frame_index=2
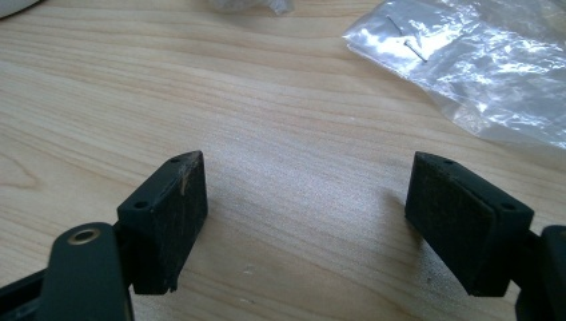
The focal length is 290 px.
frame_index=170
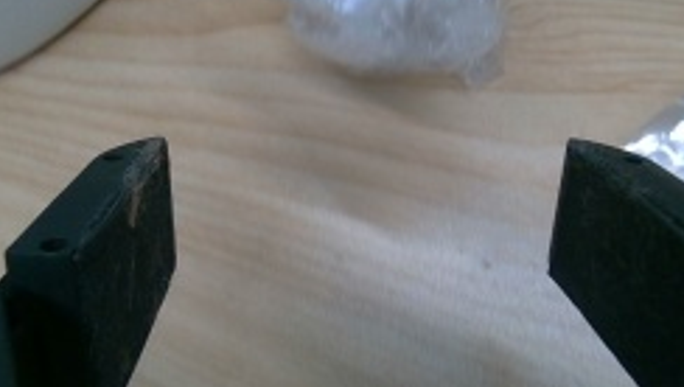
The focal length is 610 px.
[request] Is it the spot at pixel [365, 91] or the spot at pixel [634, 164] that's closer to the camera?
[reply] the spot at pixel [634, 164]
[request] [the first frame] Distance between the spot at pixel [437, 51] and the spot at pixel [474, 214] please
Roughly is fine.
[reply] 91 millimeters
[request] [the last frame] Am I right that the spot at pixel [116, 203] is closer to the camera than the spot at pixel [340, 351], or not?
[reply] yes
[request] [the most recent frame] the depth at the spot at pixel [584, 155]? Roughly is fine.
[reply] 96 millimeters
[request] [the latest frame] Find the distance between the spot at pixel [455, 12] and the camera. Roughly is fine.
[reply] 127 millimeters
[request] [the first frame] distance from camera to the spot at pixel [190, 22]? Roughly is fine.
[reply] 152 millimeters
